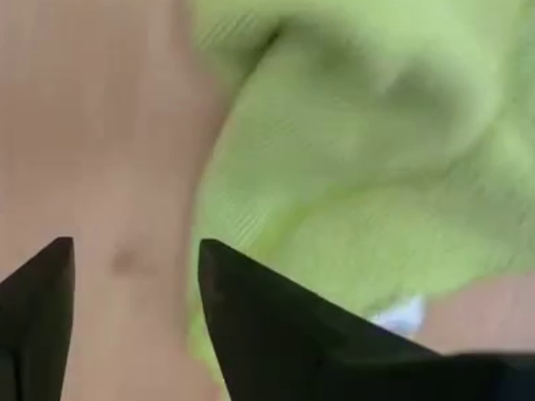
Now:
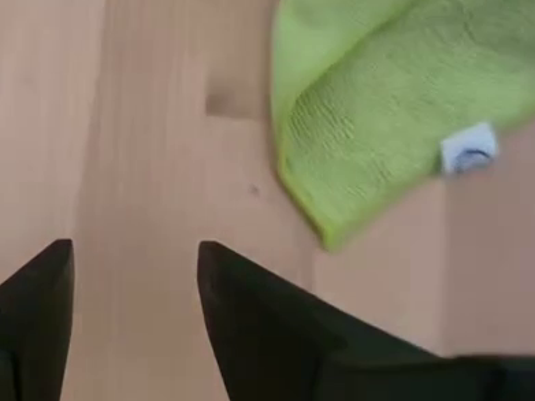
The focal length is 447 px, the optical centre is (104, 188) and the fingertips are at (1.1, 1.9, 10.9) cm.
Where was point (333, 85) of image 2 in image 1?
[278, 244]
